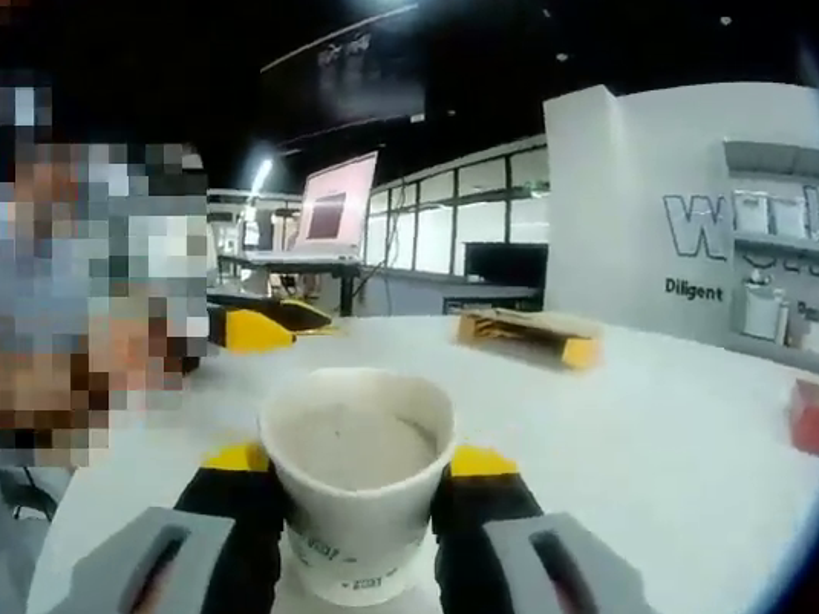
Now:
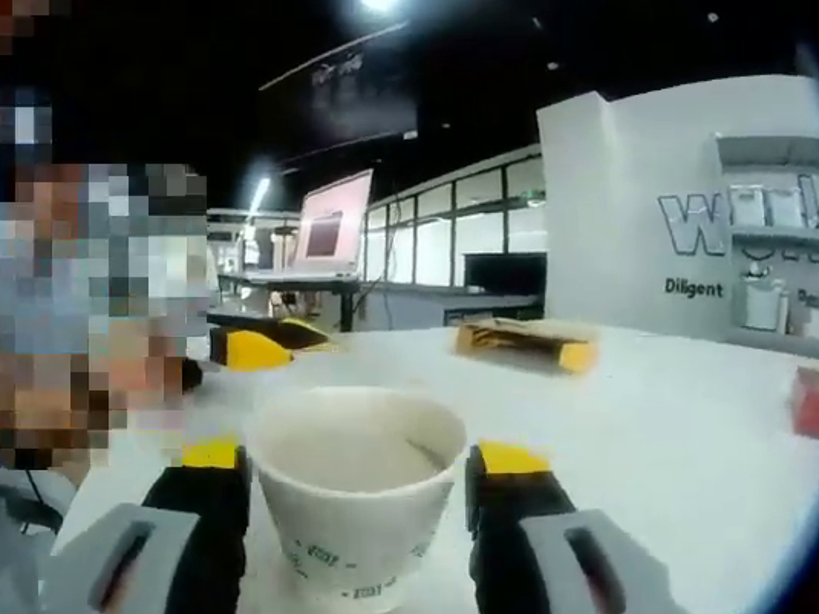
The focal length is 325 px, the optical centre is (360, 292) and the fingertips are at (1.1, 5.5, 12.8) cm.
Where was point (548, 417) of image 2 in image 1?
[552, 412]
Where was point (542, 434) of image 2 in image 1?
[541, 429]
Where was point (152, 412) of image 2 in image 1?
[152, 394]
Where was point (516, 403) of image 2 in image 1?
[519, 396]
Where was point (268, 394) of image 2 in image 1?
[269, 376]
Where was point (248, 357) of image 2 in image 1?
[248, 338]
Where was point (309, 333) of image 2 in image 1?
[312, 314]
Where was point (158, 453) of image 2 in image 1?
[160, 437]
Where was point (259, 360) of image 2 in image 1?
[259, 341]
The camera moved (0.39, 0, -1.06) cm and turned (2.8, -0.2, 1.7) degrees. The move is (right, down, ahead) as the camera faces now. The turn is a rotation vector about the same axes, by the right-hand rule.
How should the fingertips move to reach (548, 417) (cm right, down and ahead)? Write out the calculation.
Same point in image 1: (552, 412)
Lens distortion: too large to triangulate
Estimated depth ≈ 26.1 cm
Right of the camera ≈ 18.4 cm
Down from the camera ≈ 12.1 cm
Offset = (right, down, depth) − fingertips = (18.4, 12.1, 26.1) − (1.1, 5.5, 12.8) = (17.3, 6.6, 13.3) cm
Between the fingers? no
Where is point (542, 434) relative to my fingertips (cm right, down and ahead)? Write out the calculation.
Same point in image 1: (541, 429)
Lens distortion: too large to triangulate
Estimated depth ≈ 22.9 cm
Right of the camera ≈ 15.8 cm
Down from the camera ≈ 12.2 cm
Offset = (right, down, depth) − fingertips = (15.8, 12.2, 22.9) − (1.1, 5.5, 12.8) = (14.7, 6.7, 10.1) cm
Between the fingers? no
